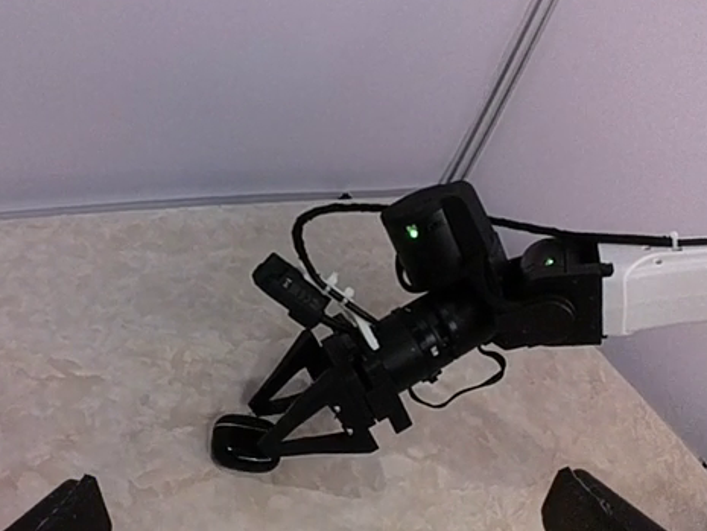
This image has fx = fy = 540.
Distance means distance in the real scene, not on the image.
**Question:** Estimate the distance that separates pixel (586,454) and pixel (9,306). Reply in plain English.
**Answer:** Somewhere around 60.3 cm.

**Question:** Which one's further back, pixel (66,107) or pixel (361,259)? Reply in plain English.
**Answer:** Farther: pixel (361,259)

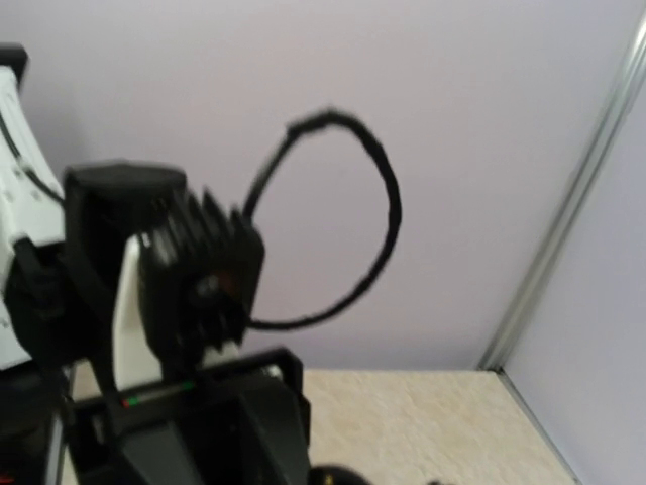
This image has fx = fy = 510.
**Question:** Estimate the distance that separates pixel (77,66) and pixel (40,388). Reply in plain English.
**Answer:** Somewhere around 34.0 cm.

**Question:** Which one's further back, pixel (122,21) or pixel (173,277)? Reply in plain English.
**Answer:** Farther: pixel (122,21)

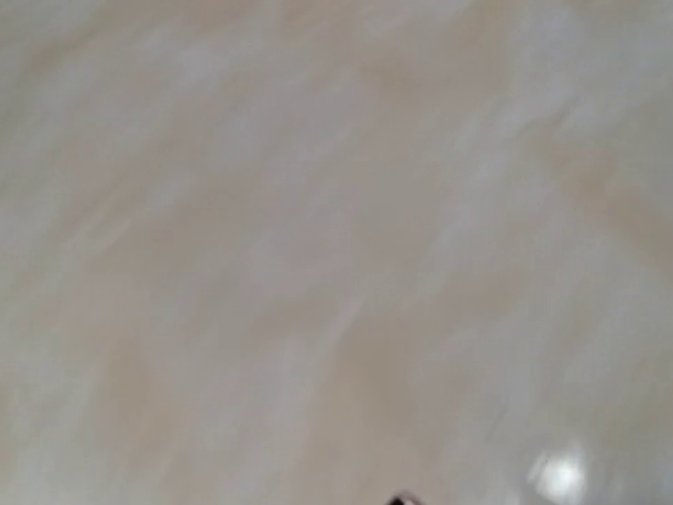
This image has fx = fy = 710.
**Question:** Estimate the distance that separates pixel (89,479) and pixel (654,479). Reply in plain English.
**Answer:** Somewhere around 14.6 cm.

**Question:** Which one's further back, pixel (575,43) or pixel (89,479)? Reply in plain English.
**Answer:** Farther: pixel (575,43)

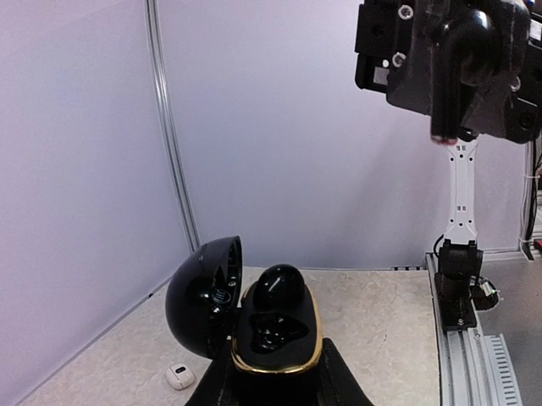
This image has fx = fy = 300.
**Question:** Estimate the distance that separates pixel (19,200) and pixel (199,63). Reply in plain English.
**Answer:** Somewhere around 61.4 cm.

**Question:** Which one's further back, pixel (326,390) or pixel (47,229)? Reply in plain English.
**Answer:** Farther: pixel (47,229)

